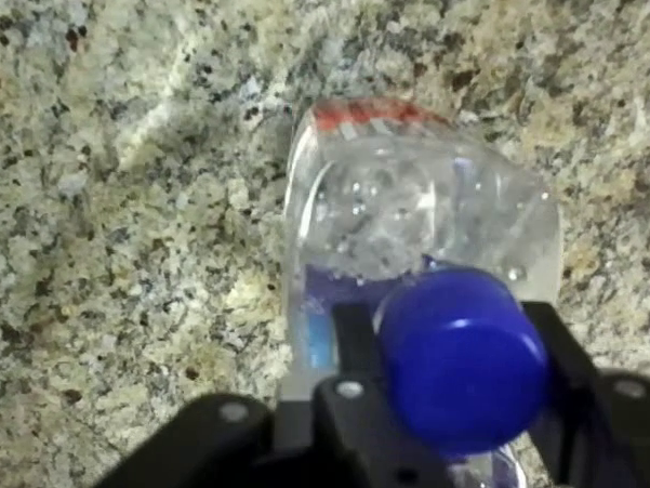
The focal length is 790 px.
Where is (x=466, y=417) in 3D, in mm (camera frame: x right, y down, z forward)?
(25, 31, 142)

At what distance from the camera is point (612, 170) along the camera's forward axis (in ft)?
1.121

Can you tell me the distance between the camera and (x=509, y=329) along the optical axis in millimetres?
139

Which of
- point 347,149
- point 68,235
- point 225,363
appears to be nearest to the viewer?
point 347,149

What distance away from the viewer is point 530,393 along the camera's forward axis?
0.141m

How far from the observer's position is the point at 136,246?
347 mm

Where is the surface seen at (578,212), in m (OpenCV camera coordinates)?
(0.109, -0.013, 0.347)

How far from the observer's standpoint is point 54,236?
345mm

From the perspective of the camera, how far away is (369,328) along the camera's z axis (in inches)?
5.97

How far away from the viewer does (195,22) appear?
31.8 centimetres

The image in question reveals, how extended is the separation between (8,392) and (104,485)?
0.926 ft

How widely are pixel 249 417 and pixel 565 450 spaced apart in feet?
0.190

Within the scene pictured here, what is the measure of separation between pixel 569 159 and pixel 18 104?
0.230m

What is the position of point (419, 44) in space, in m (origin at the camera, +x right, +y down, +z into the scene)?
(0.037, -0.079, 0.323)

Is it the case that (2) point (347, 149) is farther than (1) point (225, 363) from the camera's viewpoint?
No

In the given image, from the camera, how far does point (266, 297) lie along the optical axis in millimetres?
356

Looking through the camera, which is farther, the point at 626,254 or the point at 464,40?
the point at 626,254

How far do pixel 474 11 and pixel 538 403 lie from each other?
8.49 inches

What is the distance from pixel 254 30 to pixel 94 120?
7.6cm

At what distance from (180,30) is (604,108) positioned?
6.91 inches

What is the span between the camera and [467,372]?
0.140m

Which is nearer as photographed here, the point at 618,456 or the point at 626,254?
the point at 618,456

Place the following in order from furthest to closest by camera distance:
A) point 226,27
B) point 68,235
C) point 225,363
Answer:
point 225,363, point 68,235, point 226,27
